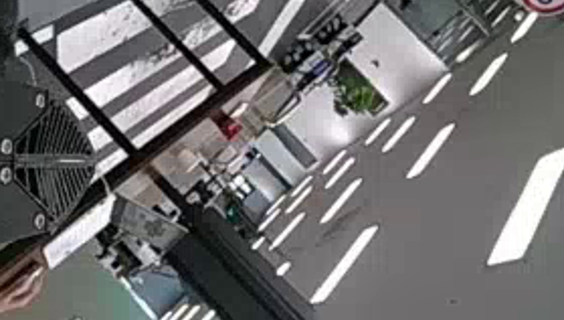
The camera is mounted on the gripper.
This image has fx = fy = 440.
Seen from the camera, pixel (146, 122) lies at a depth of 174.4 in.
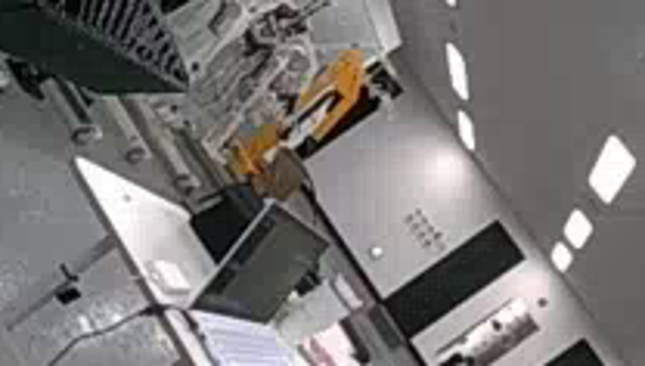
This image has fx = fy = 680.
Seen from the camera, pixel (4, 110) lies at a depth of 118.6 in.
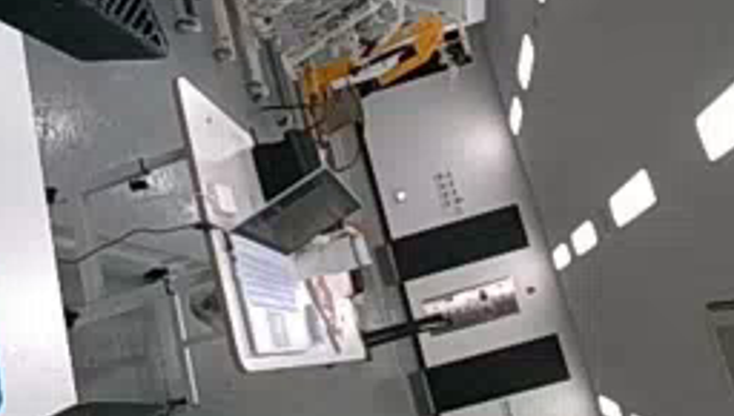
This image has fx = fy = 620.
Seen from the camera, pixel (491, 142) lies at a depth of 350.4 in.
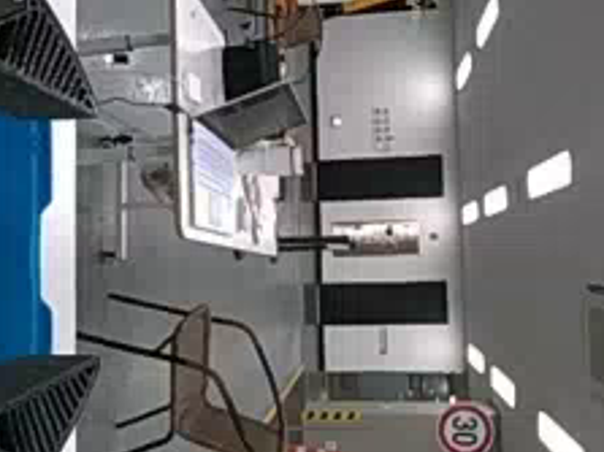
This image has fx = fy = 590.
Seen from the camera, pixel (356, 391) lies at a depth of 397.8 in.
